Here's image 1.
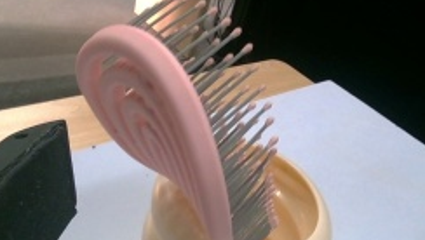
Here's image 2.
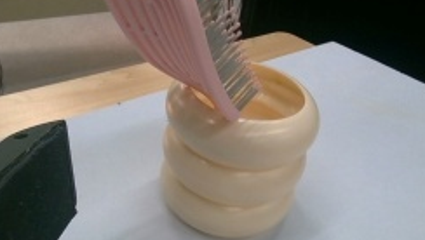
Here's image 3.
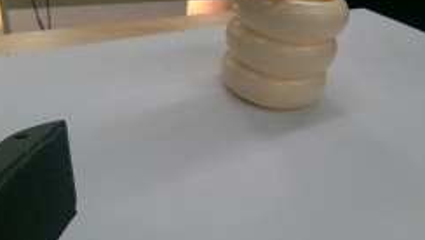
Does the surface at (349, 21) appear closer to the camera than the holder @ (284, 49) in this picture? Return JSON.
{"answer": false}
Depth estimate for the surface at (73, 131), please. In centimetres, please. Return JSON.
{"answer_cm": 28.7}
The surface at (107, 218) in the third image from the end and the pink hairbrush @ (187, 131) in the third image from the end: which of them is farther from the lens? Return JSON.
{"answer": "surface at (107, 218) in the third image from the end"}
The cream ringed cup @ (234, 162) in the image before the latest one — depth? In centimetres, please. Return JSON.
{"answer_cm": 22.4}
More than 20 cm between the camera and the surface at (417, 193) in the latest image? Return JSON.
{"answer": true}
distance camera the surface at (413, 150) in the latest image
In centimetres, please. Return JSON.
{"answer_cm": 32.3}
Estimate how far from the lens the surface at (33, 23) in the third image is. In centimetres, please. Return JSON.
{"answer_cm": 150.5}
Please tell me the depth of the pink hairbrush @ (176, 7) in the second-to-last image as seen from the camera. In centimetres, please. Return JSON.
{"answer_cm": 15.1}
